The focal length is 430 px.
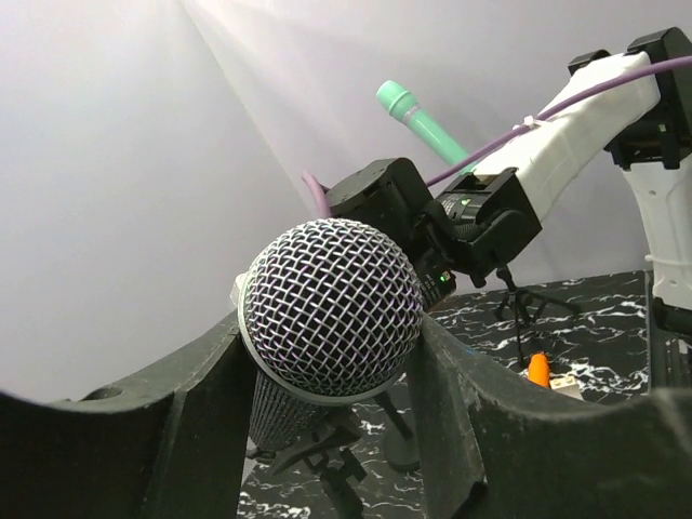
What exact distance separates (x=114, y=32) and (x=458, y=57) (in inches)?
26.61

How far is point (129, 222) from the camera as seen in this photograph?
81.6 centimetres

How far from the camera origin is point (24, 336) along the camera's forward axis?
671mm

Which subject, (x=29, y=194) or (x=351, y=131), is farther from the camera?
(x=351, y=131)

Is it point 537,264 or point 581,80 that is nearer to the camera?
point 581,80

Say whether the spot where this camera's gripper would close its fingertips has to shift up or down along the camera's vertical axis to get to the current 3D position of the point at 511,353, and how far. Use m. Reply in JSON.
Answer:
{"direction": "down", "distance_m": 0.150}

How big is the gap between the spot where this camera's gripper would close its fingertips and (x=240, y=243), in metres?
0.88

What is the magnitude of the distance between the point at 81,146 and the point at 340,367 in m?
0.85

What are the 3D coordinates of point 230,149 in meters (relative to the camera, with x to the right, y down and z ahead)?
(-0.255, -0.270, 1.007)

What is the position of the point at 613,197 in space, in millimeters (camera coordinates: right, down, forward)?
(503, -120, 765)

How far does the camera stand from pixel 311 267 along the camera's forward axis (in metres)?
0.10

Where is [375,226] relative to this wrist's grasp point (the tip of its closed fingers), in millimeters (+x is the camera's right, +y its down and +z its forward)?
(28, -43, 145)

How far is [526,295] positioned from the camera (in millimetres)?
813

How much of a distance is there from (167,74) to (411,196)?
0.82 m

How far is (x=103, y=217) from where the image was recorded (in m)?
0.78

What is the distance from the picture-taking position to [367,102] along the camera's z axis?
87.6 centimetres

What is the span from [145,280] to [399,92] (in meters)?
0.58

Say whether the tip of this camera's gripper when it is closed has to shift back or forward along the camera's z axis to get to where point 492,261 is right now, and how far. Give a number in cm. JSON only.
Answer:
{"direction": "forward", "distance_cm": 17.2}

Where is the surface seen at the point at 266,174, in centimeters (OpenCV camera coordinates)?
(-18.2, -22.5, 107.7)

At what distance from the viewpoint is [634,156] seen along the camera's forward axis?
0.44 m

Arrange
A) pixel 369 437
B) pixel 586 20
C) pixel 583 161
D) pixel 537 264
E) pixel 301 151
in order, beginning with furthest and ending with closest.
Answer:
pixel 301 151
pixel 537 264
pixel 586 20
pixel 583 161
pixel 369 437

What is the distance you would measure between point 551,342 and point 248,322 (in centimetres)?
77.4

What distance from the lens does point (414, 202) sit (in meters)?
0.31

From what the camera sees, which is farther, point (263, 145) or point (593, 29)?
point (263, 145)

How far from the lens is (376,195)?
28.8 centimetres

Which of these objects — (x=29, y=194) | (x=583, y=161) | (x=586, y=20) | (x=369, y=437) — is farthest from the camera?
(x=29, y=194)

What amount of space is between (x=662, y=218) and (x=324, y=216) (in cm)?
39.7
